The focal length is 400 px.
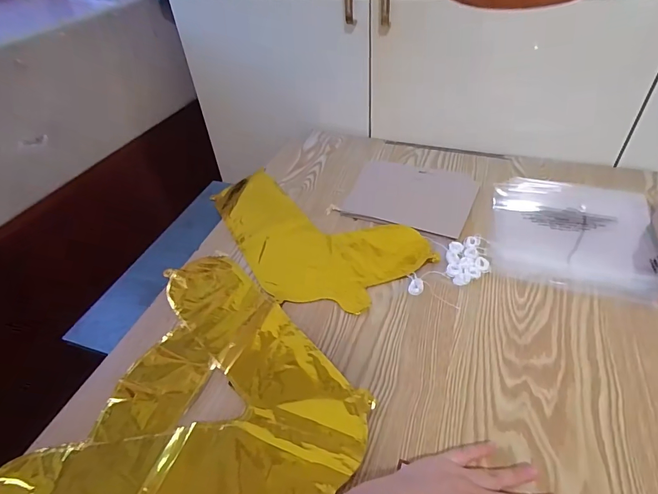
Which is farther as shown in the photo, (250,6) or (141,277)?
(250,6)

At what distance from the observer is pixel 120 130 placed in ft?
3.362

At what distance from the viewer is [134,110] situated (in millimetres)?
1051

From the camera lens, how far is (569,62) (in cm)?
63.7

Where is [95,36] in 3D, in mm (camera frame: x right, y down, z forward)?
(-537, -481, 899)

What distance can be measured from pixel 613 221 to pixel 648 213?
0.062m

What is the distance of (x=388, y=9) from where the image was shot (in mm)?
680

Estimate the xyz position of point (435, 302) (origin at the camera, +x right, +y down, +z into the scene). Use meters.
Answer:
(0.141, 0.073, 0.525)

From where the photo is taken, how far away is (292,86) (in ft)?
3.878

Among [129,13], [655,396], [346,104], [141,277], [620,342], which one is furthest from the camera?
[346,104]

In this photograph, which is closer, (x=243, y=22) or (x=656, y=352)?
(x=656, y=352)

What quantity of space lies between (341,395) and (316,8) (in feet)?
3.436

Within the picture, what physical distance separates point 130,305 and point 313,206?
0.328 meters

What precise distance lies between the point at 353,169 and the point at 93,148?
682 mm

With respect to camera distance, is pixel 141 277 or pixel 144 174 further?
pixel 144 174

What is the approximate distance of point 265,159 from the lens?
1.246 m

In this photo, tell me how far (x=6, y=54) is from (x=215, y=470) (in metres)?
0.844

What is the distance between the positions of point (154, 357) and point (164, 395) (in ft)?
0.171

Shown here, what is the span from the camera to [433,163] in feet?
2.518

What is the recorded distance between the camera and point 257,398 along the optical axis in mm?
436

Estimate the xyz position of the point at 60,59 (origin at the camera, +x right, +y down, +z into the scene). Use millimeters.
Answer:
(-572, -398, 833)

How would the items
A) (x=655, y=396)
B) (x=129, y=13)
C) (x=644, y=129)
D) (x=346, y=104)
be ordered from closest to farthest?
(x=655, y=396) → (x=644, y=129) → (x=129, y=13) → (x=346, y=104)

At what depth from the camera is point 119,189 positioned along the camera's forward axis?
2.918 ft
